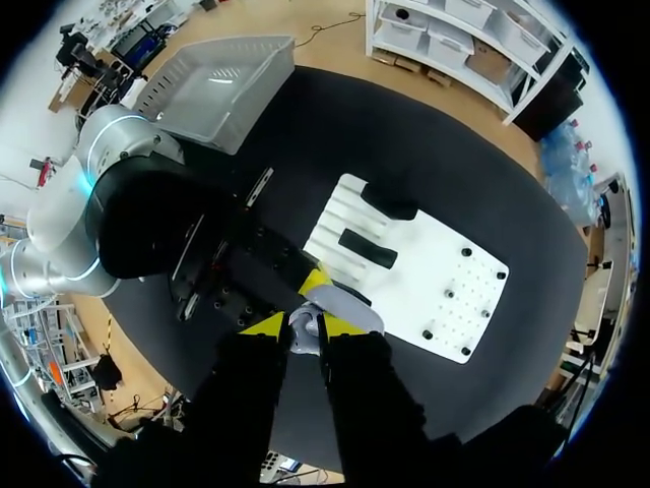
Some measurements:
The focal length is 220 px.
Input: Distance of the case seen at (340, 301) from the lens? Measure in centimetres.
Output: 11.2 cm
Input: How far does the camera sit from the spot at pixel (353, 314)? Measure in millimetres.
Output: 108 mm
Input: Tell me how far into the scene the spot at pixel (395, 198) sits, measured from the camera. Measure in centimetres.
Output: 23.4 cm
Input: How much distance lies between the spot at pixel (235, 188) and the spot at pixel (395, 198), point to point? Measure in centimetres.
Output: 22.3 cm
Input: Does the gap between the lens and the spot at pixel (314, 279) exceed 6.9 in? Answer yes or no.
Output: no
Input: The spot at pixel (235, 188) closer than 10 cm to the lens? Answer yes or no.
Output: no
